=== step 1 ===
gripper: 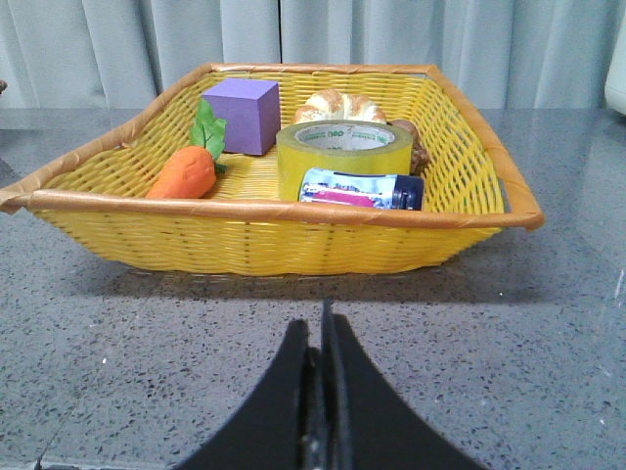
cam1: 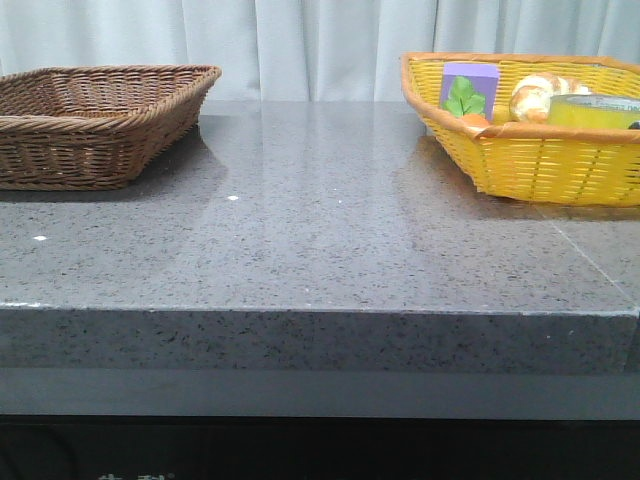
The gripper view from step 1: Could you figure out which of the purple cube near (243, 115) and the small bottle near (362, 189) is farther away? That's the purple cube.
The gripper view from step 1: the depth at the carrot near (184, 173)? 0.375 m or so.
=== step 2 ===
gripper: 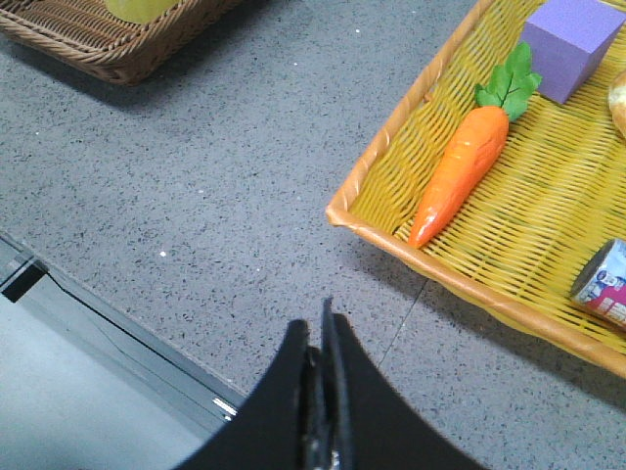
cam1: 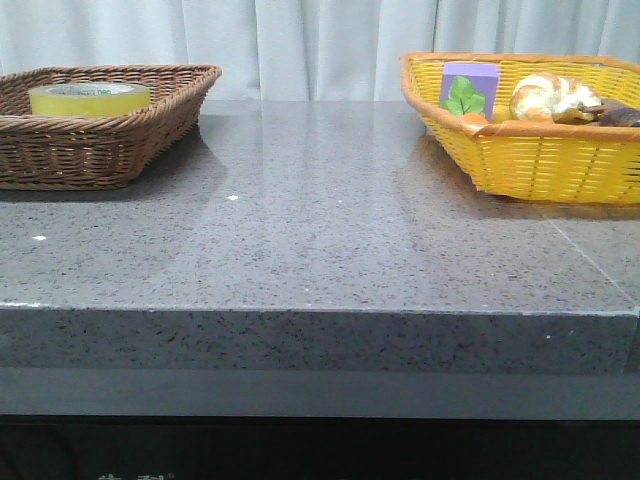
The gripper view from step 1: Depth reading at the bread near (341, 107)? 0.490 m.
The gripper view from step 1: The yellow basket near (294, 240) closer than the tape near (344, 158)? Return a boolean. True
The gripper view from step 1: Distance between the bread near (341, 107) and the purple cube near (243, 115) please Close to 0.100 m.
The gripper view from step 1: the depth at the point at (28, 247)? I'd estimate 0.351 m.
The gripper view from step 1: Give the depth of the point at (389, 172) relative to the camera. Somewhere near 0.358 m.
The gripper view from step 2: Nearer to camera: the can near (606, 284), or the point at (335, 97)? The can near (606, 284) is closest.
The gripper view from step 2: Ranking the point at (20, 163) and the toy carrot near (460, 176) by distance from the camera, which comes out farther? the point at (20, 163)
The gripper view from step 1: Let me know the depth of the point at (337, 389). It's 0.082 m away.
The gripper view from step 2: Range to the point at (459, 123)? I'd say 0.407 m.
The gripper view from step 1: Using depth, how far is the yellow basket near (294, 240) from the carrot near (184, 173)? roughly 0.150 m
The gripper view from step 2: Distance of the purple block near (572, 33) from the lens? I'd estimate 0.391 m.
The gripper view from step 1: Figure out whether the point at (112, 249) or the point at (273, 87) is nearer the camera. That would be the point at (112, 249).
